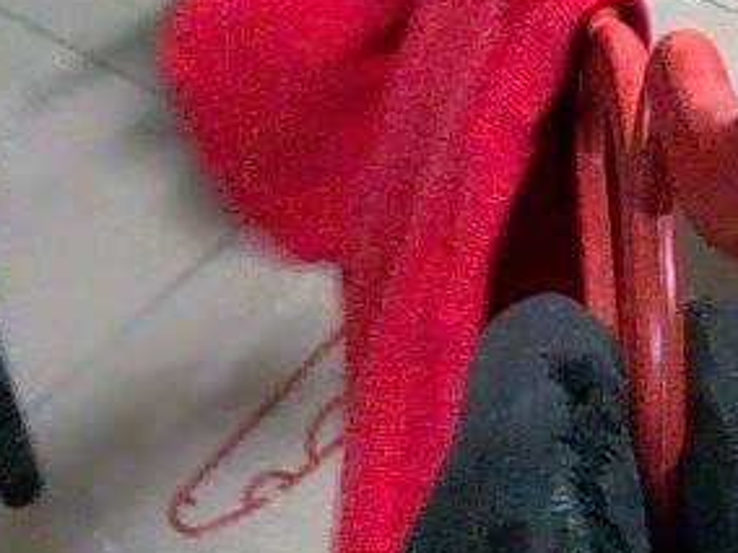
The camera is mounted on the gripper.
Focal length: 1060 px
How far does the spot at column 601, row 9 lie from the point of view of this shot?
approximately 10.8cm
In three-dimensional space, how far apart are the spot at column 242, row 510 and the spot at column 513, row 22?
approximately 80.4cm
Find the depth of the spot at column 591, row 401.
approximately 6.7cm
Which of the two, the spot at column 458, row 502 or the spot at column 22, row 517, is further from the camera?
the spot at column 22, row 517
The spot at column 242, row 510 farther than the spot at column 513, row 22 by?
approximately 76.6cm
